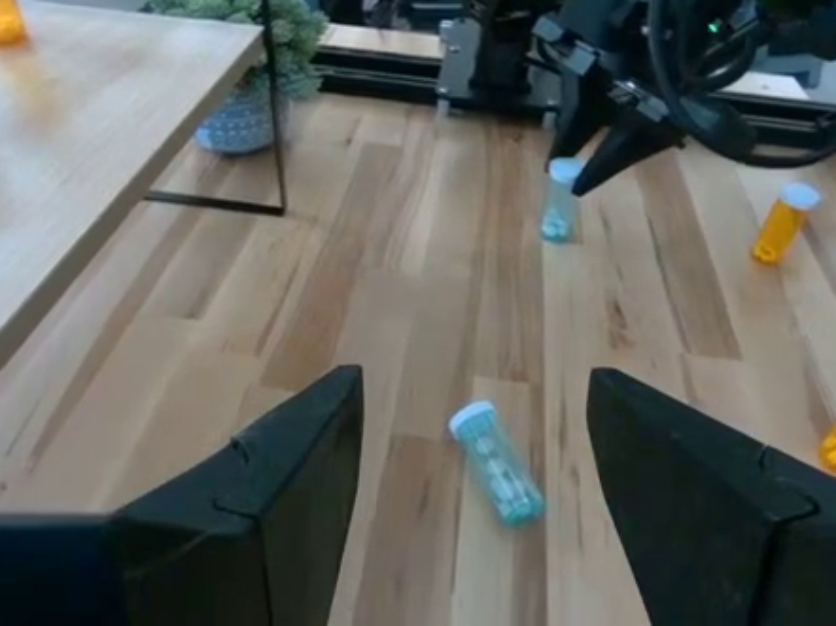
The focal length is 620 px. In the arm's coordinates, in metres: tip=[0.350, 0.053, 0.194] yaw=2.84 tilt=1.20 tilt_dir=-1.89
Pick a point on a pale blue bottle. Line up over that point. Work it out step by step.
Pale blue bottle: pixel (558, 201)
Where the gripper would land: below the image
Offset right in the image ≈ 0.094 m
Offset up in the image ≈ 0.325 m
Image right, in the arm's axes = (cos(yaw), sin(yaw)) = (cos(2.84), sin(2.84)) = (-0.955, 0.297)
Image up, in the arm's axes = (-sin(yaw), cos(yaw)) = (-0.297, -0.955)
Move = offset right · image right + offset up · image up = 0.094 · (-0.955, 0.297) + 0.325 · (-0.297, -0.955) = (-0.186, -0.282) m
Target = tip + move = (0.350, 0.053) + (-0.186, -0.282) = (0.164, -0.229) m
Length of the move = √((-0.186)² + (-0.282)²) = 0.338 m
Already lined up (within 0.02 m)? 0.338 ≥ 0.02, so no
